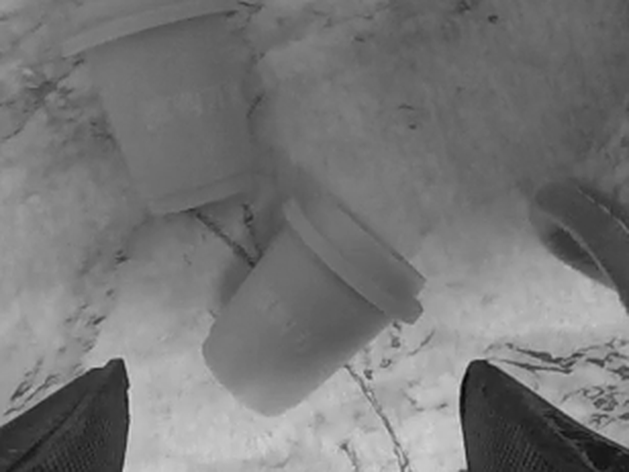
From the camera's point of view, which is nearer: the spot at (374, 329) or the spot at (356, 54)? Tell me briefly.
Closer: the spot at (374, 329)
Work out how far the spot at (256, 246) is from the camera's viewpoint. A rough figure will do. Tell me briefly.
Approximately 19 cm.
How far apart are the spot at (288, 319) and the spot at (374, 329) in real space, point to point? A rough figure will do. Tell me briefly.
approx 2 cm
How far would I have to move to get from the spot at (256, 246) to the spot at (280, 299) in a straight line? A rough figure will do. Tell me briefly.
About 3 cm.
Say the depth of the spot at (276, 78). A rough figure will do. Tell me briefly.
19 cm.
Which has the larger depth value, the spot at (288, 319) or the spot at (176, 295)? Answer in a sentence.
The spot at (176, 295), it's more distant.
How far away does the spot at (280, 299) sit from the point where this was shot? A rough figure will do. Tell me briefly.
Roughly 16 cm.
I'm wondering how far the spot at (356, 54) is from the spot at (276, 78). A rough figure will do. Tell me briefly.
Estimated: 2 cm.
